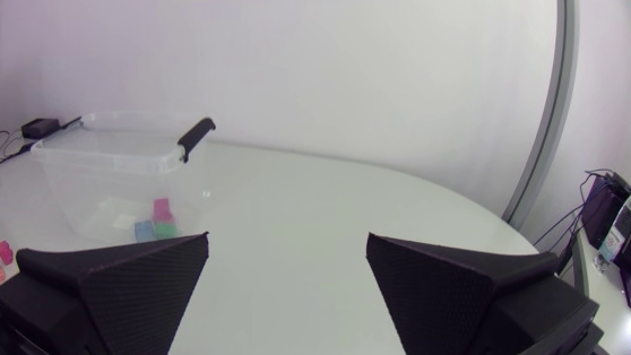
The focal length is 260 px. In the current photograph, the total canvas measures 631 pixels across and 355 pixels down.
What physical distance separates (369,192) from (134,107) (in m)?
0.779

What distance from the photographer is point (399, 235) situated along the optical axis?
18.43 inches

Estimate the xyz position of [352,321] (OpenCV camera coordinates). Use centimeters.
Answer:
(5.2, 18.7, 29.6)

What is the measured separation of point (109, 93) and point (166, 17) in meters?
0.357

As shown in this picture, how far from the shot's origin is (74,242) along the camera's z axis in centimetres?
28.5

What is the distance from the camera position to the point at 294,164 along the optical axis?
26.37 inches

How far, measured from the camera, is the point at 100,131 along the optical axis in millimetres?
361

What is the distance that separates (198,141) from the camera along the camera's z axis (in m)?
0.302

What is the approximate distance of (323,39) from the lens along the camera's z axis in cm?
58.9

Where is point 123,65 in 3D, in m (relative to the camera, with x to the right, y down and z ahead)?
(-0.615, -0.371, 0.606)

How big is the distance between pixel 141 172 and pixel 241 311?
0.206 meters

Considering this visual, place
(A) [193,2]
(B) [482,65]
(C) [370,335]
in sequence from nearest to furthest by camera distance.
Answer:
1. (C) [370,335]
2. (A) [193,2]
3. (B) [482,65]

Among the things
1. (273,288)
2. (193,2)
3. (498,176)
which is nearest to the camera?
(273,288)

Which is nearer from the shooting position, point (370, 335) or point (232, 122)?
point (370, 335)

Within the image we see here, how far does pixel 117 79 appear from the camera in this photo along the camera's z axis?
629mm

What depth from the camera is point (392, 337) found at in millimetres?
277

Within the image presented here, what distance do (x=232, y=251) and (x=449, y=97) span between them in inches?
26.62

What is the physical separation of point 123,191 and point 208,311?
0.616 ft

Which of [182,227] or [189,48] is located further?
[189,48]

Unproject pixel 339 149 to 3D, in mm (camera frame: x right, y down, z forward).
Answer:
(70, -79, 736)

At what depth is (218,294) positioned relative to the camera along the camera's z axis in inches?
11.73

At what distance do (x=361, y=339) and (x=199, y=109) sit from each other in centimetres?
70.4

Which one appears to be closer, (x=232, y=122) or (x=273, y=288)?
(x=273, y=288)
